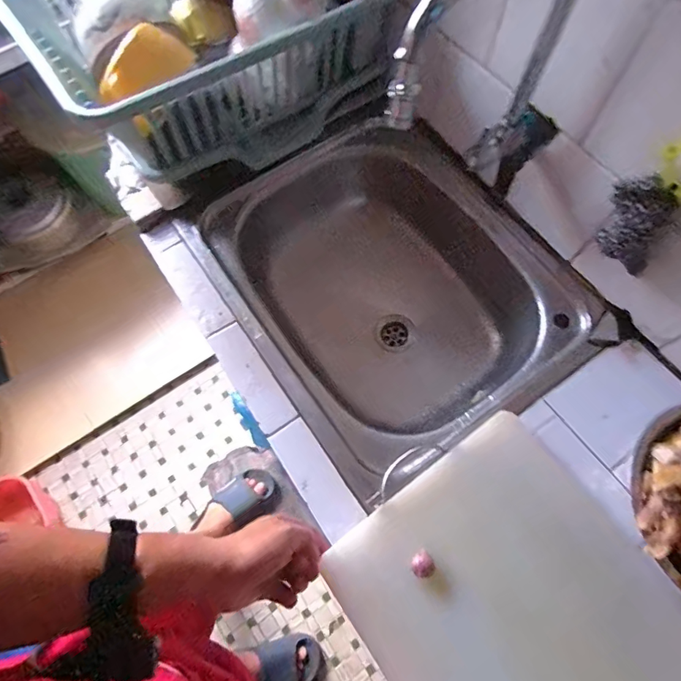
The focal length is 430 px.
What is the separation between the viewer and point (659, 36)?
371 millimetres

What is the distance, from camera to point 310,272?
70.7 centimetres

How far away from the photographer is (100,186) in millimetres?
1333

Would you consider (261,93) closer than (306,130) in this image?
Yes

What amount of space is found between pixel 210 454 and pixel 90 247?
32.92 inches

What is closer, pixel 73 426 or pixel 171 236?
pixel 171 236

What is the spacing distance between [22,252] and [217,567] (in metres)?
1.445

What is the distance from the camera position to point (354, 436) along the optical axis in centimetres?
52.4

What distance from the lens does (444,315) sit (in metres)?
0.721

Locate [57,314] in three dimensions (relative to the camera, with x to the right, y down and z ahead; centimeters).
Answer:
(-101.7, -9.3, 156.0)

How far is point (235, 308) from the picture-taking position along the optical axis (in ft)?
1.866

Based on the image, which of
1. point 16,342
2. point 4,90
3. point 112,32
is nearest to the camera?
point 112,32

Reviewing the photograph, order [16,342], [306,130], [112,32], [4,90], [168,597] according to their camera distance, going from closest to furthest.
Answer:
[168,597], [112,32], [306,130], [4,90], [16,342]

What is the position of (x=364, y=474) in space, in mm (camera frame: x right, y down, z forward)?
(28, 154, 501)

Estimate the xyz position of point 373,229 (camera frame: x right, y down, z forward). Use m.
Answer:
(0.055, -0.184, 0.723)

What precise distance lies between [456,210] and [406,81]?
39.6 cm

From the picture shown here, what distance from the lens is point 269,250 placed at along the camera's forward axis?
0.680 m

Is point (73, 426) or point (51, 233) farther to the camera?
point (73, 426)

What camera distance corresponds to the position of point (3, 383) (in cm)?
155.7

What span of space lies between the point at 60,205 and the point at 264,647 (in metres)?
1.388

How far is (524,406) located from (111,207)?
1411 mm

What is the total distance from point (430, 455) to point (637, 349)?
11.97 inches

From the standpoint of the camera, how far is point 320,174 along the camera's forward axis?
0.683m
